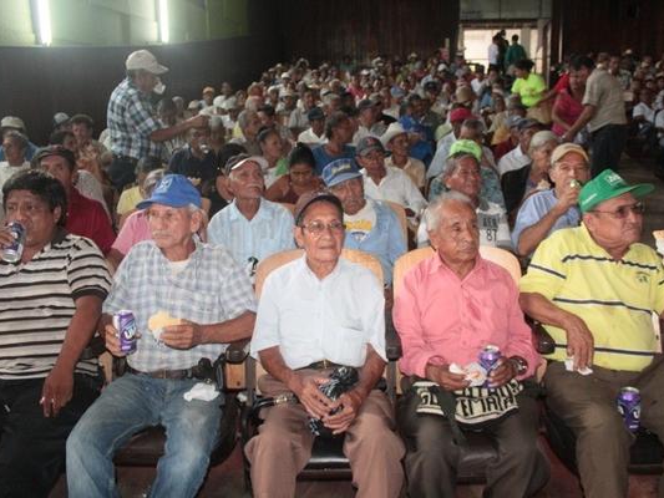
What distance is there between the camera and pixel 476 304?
250cm

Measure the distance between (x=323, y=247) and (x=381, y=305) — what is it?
0.97 feet

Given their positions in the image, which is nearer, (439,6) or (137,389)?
(137,389)

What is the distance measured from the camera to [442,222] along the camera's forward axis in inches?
100

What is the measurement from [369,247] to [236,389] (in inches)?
44.1

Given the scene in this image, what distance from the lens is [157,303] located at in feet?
8.58

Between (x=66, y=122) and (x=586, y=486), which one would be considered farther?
(x=66, y=122)

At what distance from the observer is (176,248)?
267 centimetres

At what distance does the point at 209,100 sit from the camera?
1078 cm

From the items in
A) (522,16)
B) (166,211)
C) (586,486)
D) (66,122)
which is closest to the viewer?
(586,486)

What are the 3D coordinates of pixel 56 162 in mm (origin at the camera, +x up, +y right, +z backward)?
(411, -1306, -3365)

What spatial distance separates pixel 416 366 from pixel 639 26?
19.3 meters

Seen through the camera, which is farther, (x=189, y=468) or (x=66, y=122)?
(x=66, y=122)

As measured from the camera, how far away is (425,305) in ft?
8.33

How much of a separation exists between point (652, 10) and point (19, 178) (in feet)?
64.9

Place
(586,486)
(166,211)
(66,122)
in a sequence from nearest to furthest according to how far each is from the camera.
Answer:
(586,486)
(166,211)
(66,122)

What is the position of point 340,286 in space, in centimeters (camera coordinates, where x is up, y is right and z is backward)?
(-14, 3, -254)

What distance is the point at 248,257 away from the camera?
141 inches

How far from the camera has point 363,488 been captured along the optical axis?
7.24 feet

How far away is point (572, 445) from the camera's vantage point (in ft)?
7.63

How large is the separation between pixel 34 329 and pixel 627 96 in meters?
10.5

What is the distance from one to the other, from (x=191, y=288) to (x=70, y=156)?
126 cm

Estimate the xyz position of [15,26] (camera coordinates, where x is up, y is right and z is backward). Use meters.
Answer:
(2.11, -3.01, -6.75)
